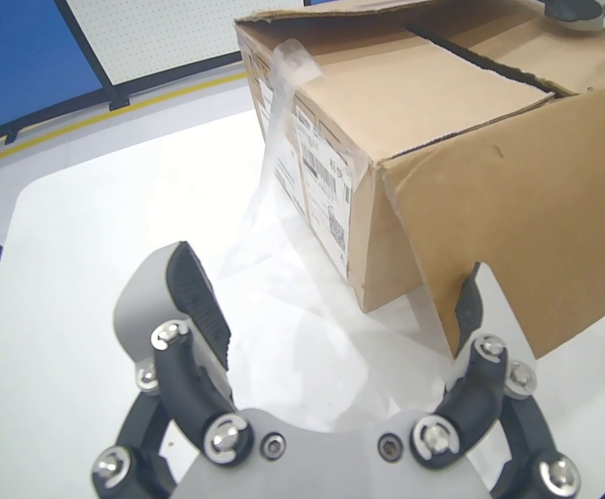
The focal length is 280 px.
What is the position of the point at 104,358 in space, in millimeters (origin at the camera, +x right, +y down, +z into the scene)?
(-175, 95, 253)

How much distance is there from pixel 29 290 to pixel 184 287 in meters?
0.328

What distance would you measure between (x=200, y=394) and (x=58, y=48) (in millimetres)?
2539

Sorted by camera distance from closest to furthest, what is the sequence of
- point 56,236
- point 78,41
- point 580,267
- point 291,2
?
point 580,267
point 56,236
point 78,41
point 291,2

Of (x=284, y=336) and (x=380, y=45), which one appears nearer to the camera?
(x=380, y=45)

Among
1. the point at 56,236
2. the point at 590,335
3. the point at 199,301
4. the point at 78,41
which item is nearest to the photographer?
the point at 199,301

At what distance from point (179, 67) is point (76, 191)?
2.170 m

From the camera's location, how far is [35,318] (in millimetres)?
287

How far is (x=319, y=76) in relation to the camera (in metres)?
0.174

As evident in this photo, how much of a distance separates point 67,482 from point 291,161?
0.995 feet

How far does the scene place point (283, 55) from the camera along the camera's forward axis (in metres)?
0.188

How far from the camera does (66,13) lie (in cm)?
160.4

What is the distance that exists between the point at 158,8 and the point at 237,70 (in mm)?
614

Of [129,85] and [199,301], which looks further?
[129,85]

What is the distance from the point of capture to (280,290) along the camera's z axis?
27.0cm

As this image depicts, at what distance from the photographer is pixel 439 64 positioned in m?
0.165

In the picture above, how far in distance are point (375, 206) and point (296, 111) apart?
0.096 meters

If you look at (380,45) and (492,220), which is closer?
(492,220)

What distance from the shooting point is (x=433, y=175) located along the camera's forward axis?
0.369 feet

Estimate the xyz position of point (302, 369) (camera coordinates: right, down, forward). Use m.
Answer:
(0.000, 0.097, 0.225)

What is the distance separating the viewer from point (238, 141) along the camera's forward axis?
0.423 m

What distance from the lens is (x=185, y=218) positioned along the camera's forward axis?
1.127ft

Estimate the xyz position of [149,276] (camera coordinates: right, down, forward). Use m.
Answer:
(-0.050, 0.009, 0.095)
